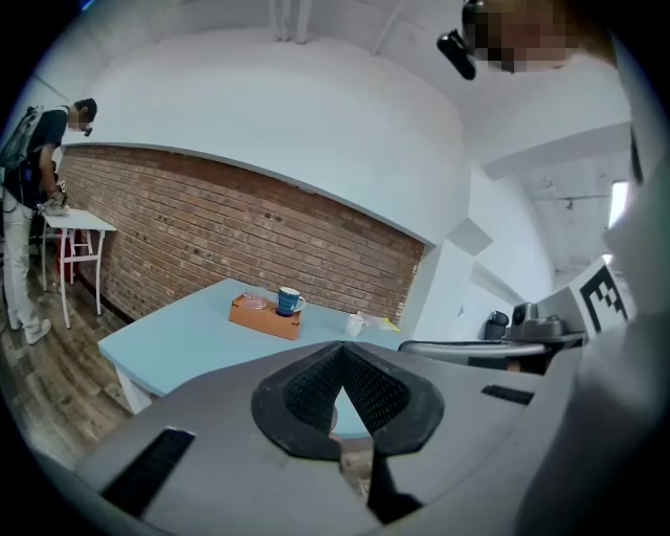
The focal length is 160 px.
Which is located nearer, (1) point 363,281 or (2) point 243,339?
(2) point 243,339

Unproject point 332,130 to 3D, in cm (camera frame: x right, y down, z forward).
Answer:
(-4.0, -81.1, 77.1)

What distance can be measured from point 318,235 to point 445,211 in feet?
3.030

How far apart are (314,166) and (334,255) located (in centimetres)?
53.5

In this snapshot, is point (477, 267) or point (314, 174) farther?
point (477, 267)

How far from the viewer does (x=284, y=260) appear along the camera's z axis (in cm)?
92.3

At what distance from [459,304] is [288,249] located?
1.301 metres

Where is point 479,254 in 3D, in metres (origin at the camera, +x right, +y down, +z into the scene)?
(1.213, -0.096, 1.096)

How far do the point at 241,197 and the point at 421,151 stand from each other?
49.46 inches

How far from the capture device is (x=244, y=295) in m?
0.525

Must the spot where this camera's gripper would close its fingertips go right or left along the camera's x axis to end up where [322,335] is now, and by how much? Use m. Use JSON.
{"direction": "left", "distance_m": 0.075}

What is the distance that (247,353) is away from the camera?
365 mm

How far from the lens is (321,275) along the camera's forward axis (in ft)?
3.229

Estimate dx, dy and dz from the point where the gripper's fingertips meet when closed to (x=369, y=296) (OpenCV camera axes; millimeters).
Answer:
(199, 160, 962)

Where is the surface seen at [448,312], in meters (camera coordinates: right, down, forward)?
(0.818, 0.348, 1.020)

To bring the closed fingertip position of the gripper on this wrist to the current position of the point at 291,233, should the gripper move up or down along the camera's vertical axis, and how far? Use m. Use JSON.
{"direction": "up", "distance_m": 0.247}

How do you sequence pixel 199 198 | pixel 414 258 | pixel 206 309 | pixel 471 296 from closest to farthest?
pixel 206 309 < pixel 199 198 < pixel 414 258 < pixel 471 296

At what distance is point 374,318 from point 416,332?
30.5 cm

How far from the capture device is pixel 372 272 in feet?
3.479

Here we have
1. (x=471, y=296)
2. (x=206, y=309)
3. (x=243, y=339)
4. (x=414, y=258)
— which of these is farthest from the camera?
(x=471, y=296)

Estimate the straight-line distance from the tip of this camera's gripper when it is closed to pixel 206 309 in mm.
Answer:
603

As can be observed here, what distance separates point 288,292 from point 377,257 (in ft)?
2.328

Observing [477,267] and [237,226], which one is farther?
[477,267]

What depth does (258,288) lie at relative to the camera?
34.78 inches

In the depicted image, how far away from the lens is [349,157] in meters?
0.812

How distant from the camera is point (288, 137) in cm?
72.5

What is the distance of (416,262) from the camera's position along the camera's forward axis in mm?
1137
